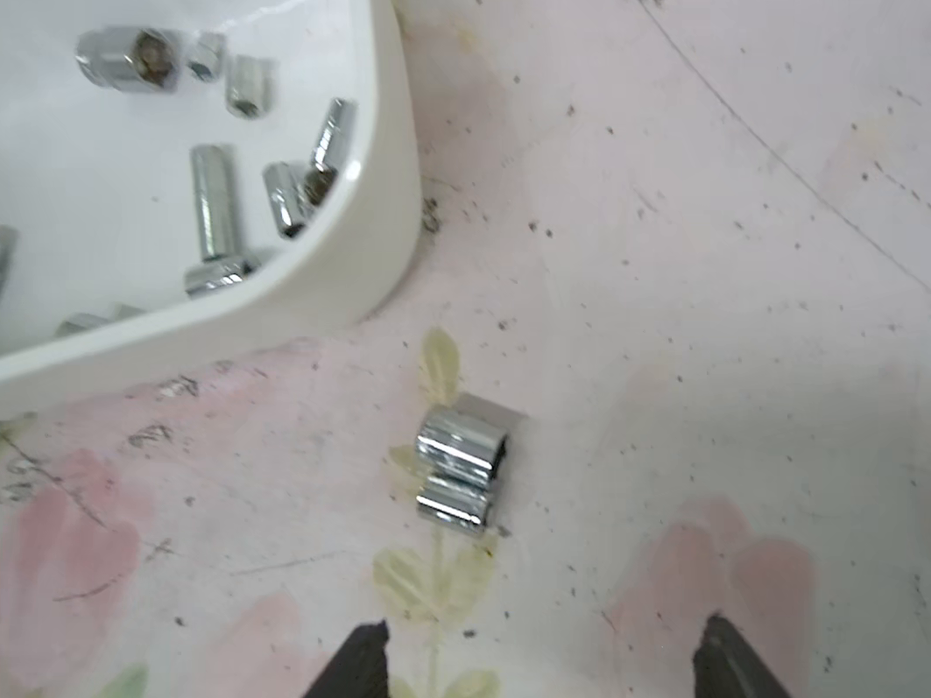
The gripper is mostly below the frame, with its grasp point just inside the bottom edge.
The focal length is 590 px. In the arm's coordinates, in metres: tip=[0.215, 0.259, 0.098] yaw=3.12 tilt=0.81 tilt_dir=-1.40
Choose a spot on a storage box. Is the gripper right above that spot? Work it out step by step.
Storage box: at (376, 242)
Spot straight below the gripper: (592, 601)
Offset right in the picture ≈ -0.056 m
Offset up in the picture ≈ 0.092 m
Picture right, in the arm's axes = (cos(yaw), sin(yaw)) = (cos(3.12), sin(3.12)) = (-1.000, 0.022)
Picture up, in the arm's axes = (-sin(yaw), cos(yaw)) = (-0.022, -1.000)
Move = offset right × picture right + offset up × picture up = -0.056 × (-1.000, 0.022) + 0.092 × (-0.022, -1.000) = (0.054, -0.093) m
Goal = tip + move = (0.215, 0.259) + (0.054, -0.093) = (0.269, 0.166) m
Length of the move = √(0.054² + (-0.093)²) = 0.108 m
Lined up (within 0.02 m)? 0.108 ≥ 0.02, so no
